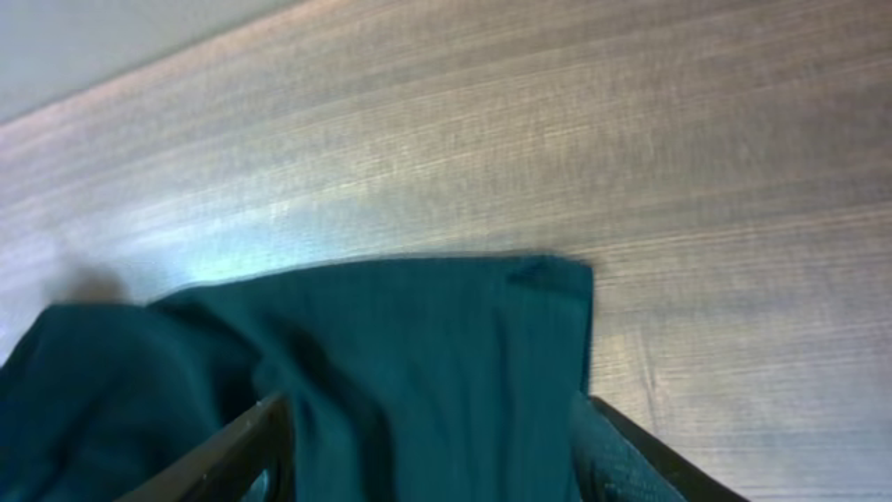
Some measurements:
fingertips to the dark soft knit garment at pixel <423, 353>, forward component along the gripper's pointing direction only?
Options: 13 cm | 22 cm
13 cm

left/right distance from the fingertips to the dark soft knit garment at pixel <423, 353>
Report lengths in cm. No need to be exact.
1 cm to the left

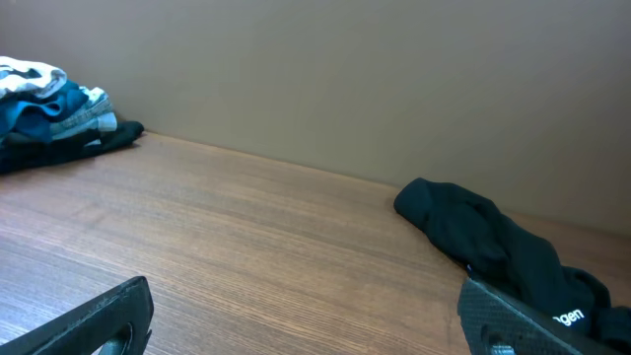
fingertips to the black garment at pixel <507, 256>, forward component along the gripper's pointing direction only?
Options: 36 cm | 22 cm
22 cm

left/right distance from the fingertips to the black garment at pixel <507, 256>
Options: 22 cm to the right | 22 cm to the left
22 cm to the right

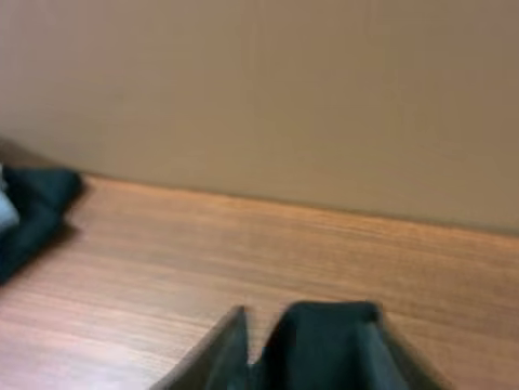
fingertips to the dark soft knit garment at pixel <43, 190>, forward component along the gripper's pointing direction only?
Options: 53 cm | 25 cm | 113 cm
25 cm

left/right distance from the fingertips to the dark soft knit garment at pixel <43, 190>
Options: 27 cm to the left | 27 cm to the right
27 cm to the left

